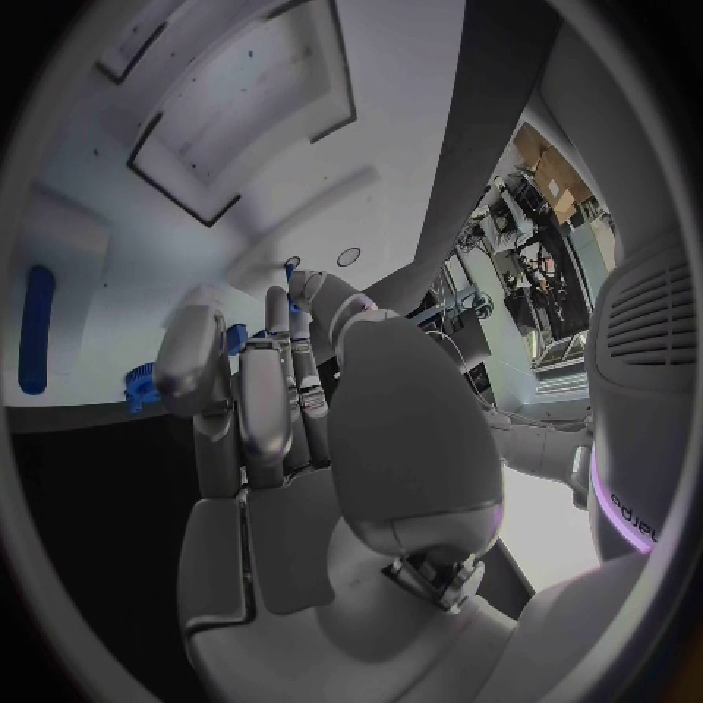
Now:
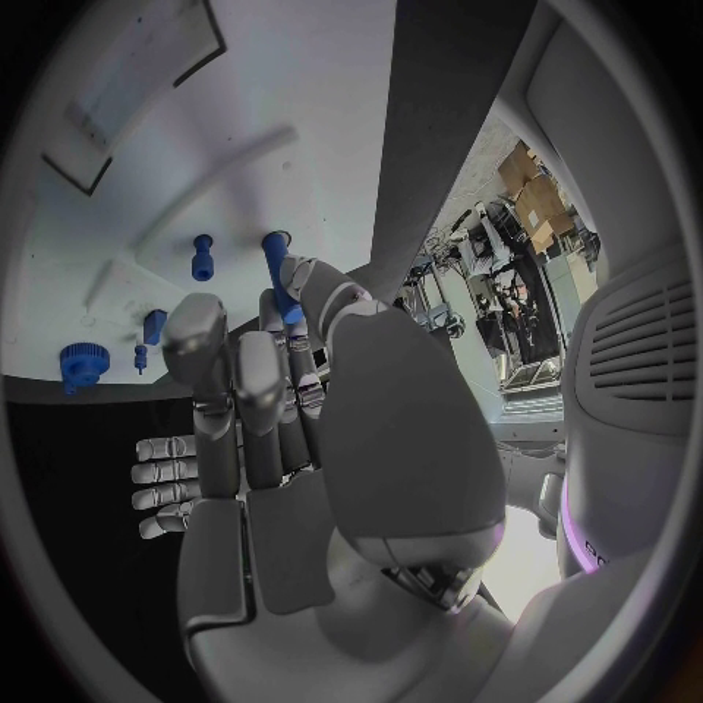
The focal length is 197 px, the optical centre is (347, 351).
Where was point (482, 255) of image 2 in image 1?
[505, 230]
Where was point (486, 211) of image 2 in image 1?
[506, 184]
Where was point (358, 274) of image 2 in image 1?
[402, 272]
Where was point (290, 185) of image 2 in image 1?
[366, 211]
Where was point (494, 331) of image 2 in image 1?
[523, 308]
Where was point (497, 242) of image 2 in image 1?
[519, 215]
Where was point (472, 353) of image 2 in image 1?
[502, 333]
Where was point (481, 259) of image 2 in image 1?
[504, 235]
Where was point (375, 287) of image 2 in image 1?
[414, 280]
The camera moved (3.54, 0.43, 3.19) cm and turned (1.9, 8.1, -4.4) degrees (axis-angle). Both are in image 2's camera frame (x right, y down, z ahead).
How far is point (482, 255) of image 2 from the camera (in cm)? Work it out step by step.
Same point in image 1: (505, 230)
Lens distortion: too large to triangulate
Estimated depth ≈ 225.2 cm
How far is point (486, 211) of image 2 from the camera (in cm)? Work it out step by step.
Same point in image 1: (506, 184)
Lens distortion: too large to triangulate
Estimated depth ≈ 197.7 cm
